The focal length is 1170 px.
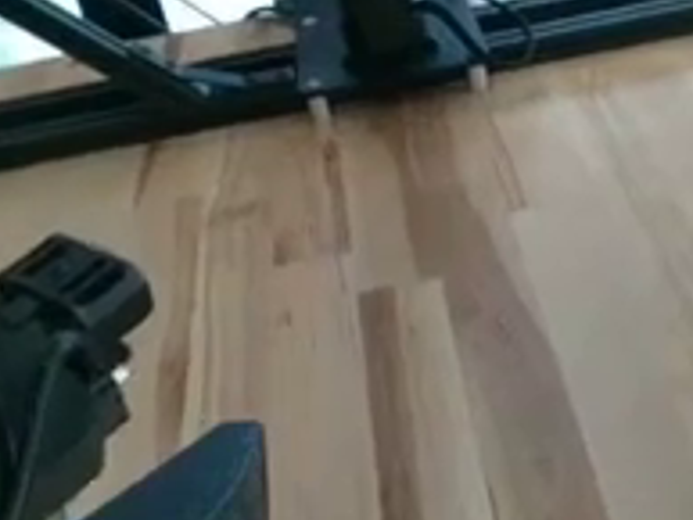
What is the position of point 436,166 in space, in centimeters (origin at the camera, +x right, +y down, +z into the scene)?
(5.5, -5.6, 70.4)

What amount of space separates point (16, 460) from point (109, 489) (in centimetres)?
17.8

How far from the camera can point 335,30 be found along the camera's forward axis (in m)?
0.832

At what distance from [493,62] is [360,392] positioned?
13.09 inches

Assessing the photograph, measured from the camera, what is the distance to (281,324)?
603 millimetres

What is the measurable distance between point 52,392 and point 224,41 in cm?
57.8

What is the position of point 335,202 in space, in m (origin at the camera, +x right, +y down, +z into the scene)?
(-0.005, -0.034, 0.691)

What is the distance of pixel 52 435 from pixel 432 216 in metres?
0.339

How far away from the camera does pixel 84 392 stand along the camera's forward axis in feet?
1.216

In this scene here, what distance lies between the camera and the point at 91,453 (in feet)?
1.236

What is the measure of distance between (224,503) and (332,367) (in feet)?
1.572

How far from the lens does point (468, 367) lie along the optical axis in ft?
1.787

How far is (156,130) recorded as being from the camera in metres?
0.812

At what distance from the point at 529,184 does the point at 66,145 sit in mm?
336

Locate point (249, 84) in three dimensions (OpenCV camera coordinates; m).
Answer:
(-0.065, -0.120, 0.805)

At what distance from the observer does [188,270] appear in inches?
26.10

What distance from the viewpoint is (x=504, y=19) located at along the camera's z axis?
0.819 m

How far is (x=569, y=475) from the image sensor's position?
18.75 inches
